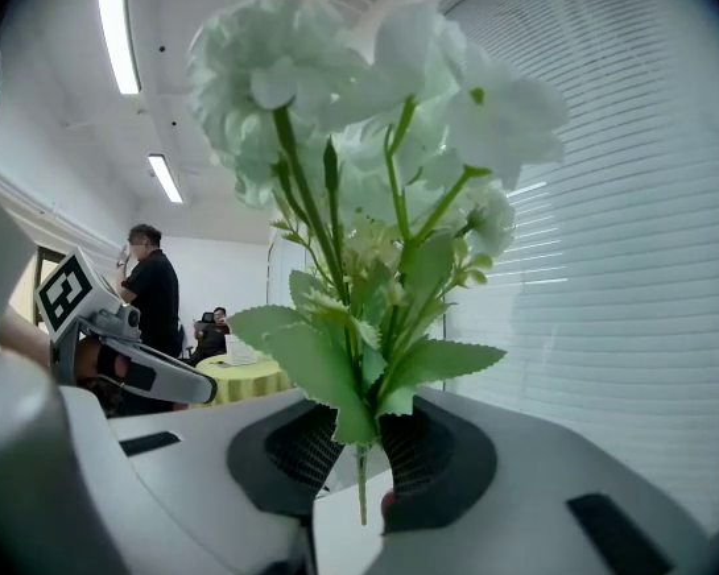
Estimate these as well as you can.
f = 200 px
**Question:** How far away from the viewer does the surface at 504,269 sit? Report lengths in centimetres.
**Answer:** About 31 centimeters

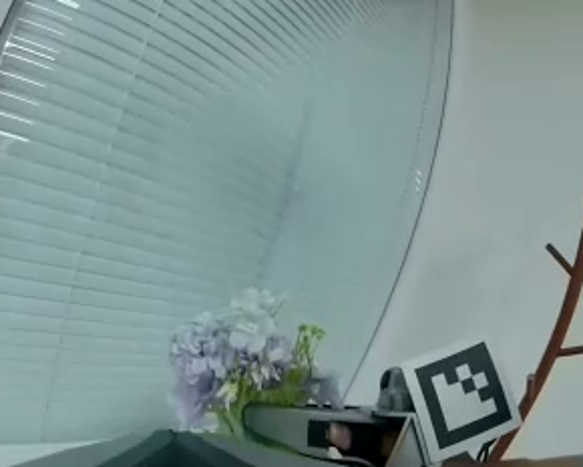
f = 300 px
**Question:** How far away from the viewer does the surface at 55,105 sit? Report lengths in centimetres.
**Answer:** About 25 centimeters

